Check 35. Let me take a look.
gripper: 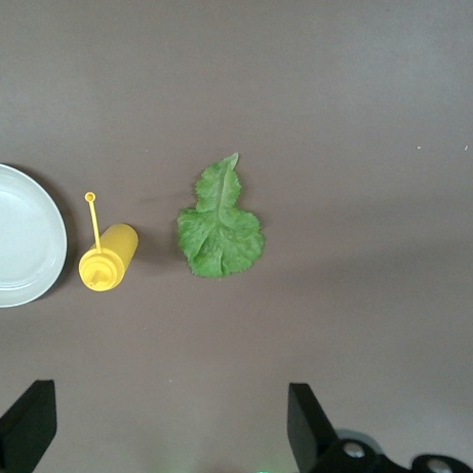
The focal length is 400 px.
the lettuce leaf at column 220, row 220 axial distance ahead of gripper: 371mm.
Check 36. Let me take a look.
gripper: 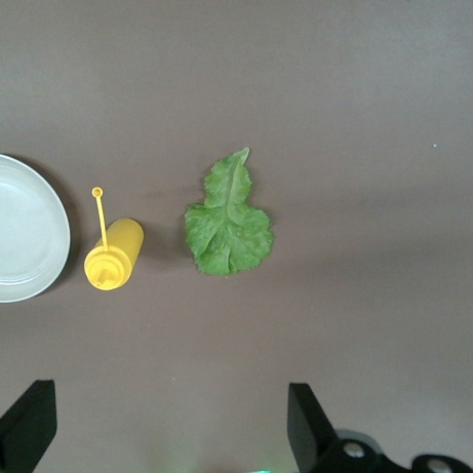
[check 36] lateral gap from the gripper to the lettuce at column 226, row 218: 46mm right.
